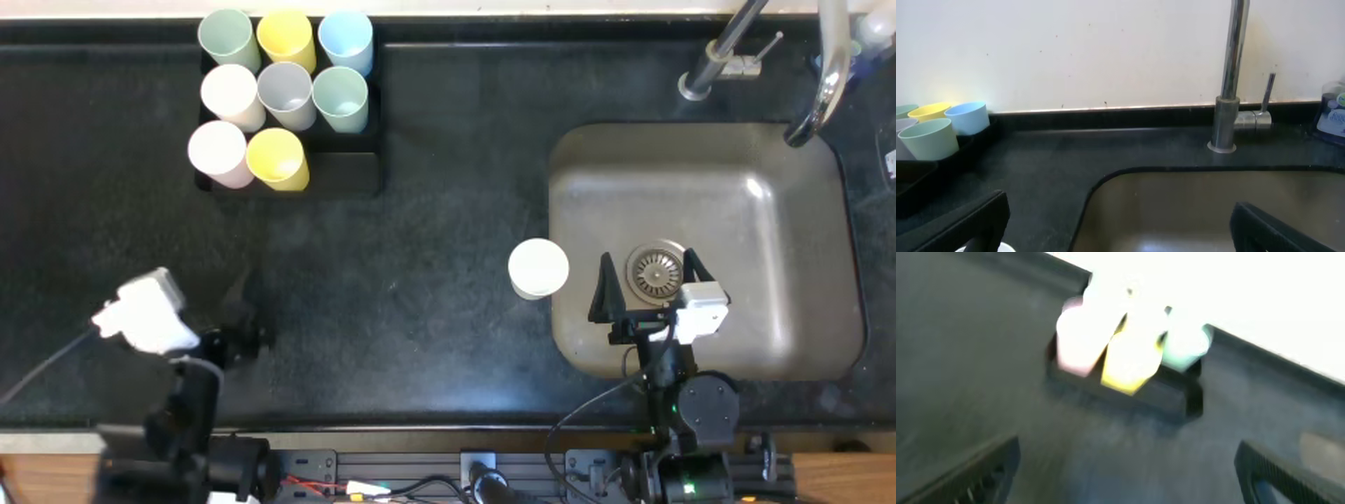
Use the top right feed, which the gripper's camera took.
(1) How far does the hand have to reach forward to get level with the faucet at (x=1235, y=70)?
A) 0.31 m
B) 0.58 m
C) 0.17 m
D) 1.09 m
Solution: A) 0.31 m
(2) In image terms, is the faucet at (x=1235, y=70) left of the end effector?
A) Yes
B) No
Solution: B) No
